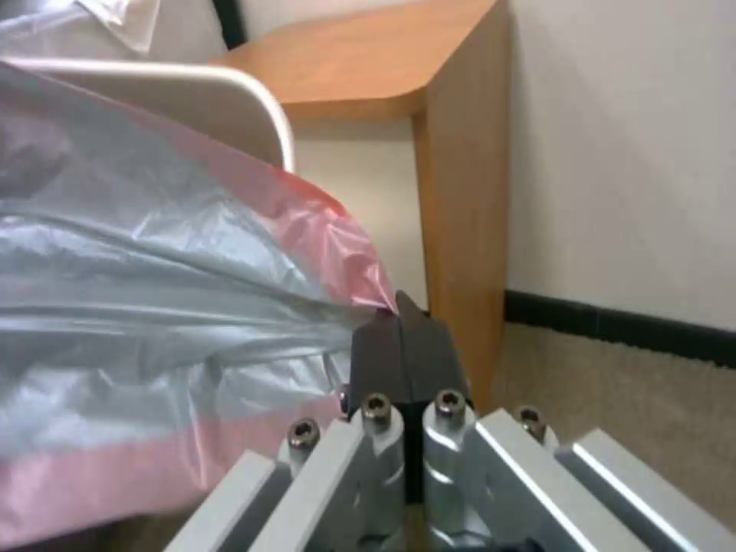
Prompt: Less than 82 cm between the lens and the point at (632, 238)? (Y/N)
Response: Y

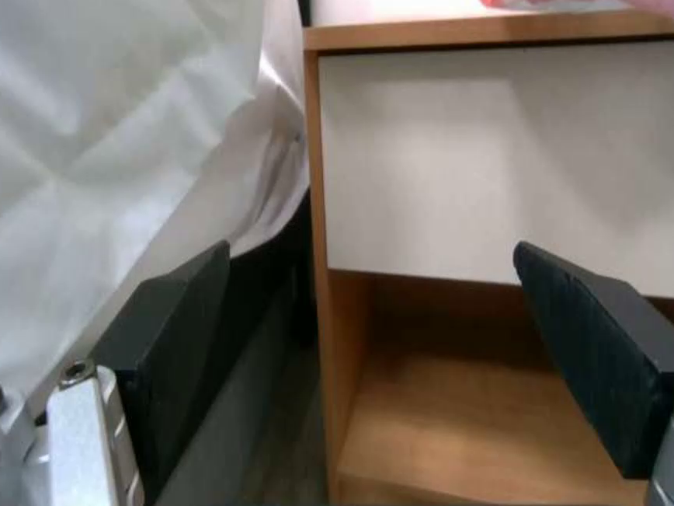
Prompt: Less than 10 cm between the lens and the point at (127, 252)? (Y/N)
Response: N

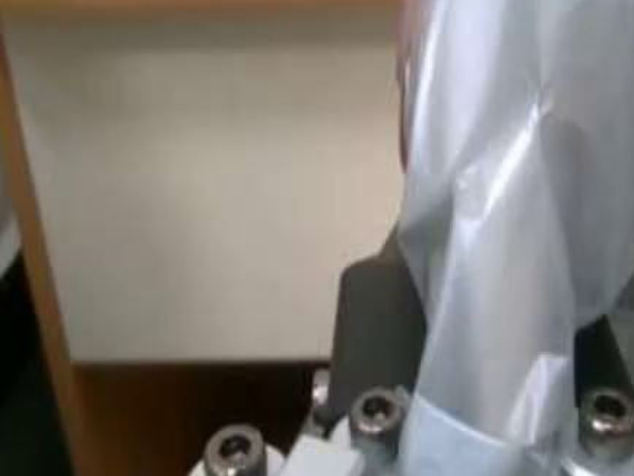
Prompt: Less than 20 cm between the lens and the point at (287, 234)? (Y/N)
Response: N

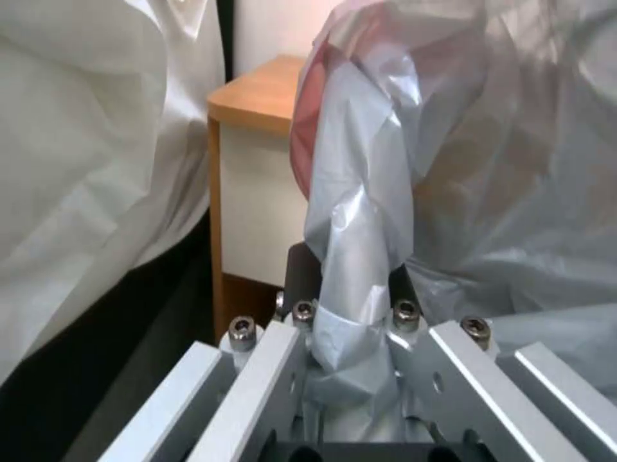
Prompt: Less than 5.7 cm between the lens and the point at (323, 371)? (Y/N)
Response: N

